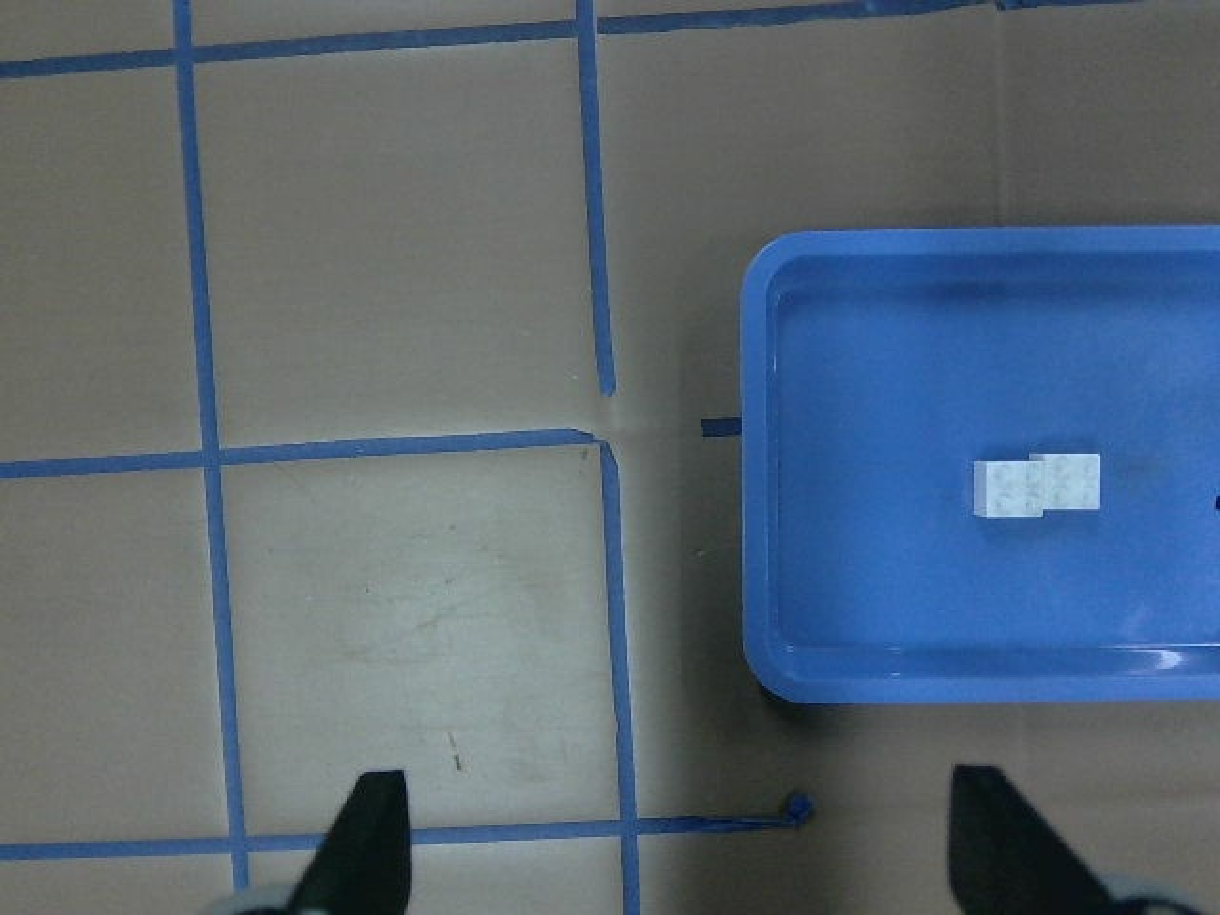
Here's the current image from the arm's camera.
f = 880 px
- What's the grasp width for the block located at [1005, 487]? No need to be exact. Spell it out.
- Four centimetres
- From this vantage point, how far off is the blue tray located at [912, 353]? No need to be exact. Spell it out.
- Fifty-two centimetres
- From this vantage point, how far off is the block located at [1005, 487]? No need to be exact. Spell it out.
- Fifty-one centimetres
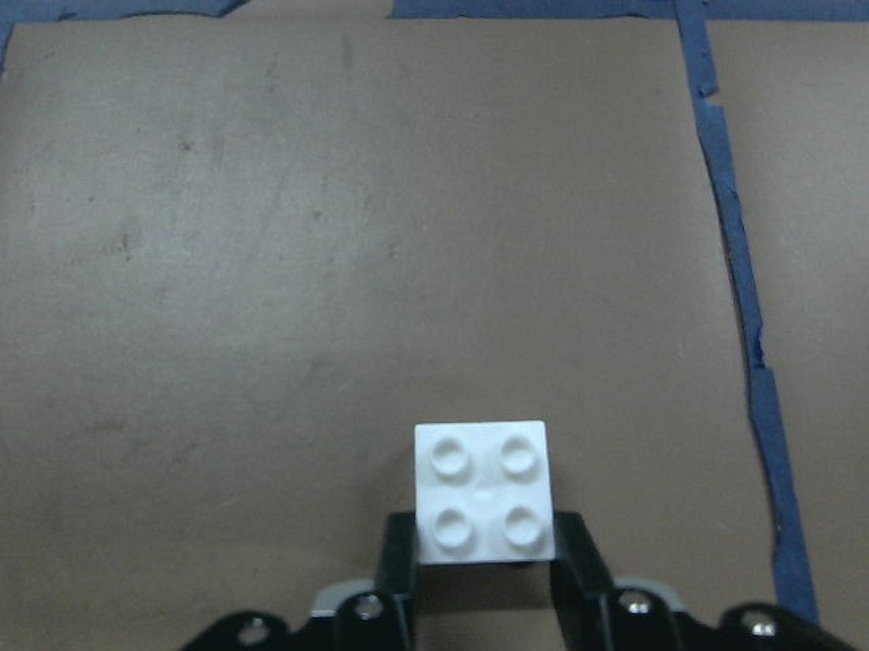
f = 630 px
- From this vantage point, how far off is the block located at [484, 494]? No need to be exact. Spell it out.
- Fifteen centimetres
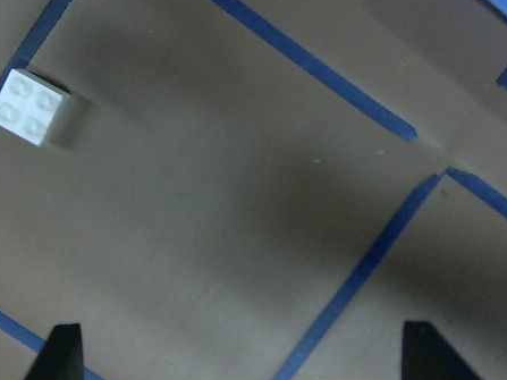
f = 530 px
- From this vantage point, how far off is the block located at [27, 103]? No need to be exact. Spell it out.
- Thirty centimetres
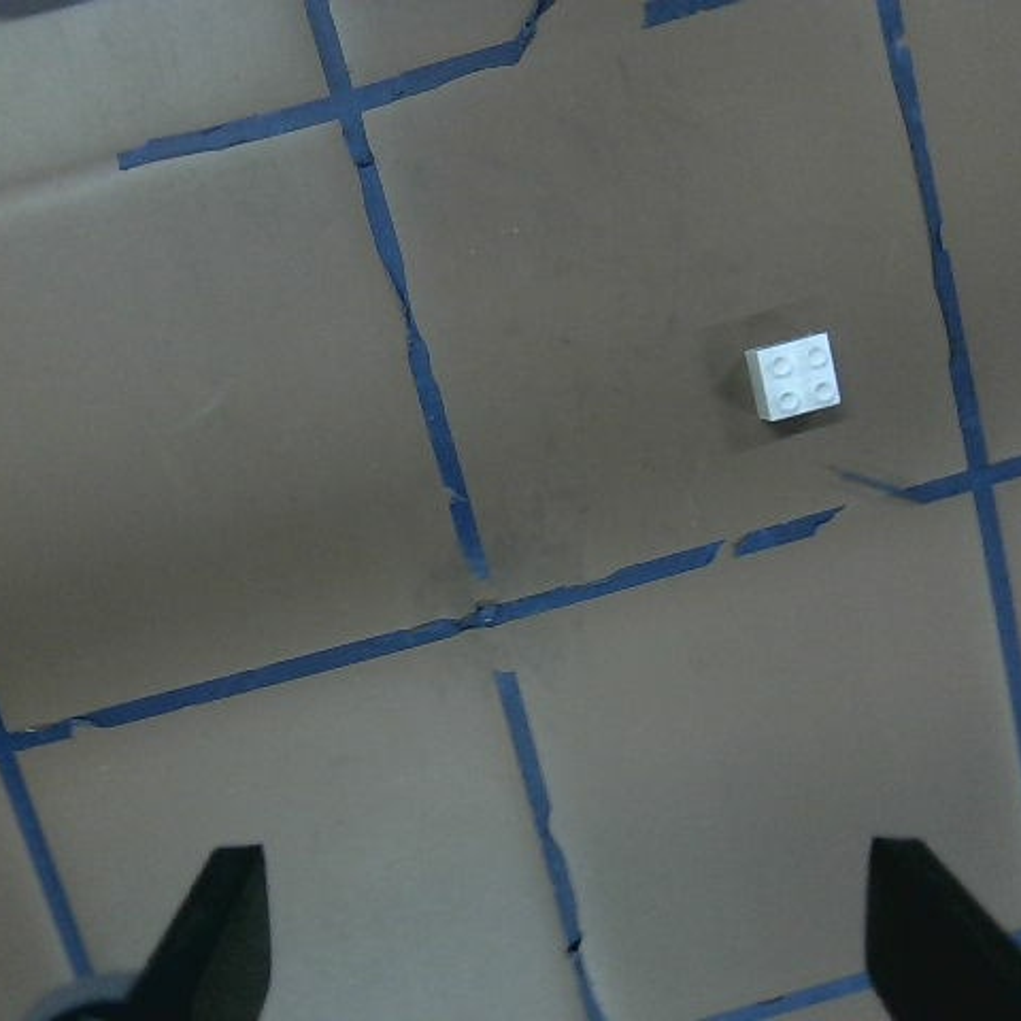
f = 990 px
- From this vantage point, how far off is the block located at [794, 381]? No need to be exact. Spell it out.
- Forty-three centimetres
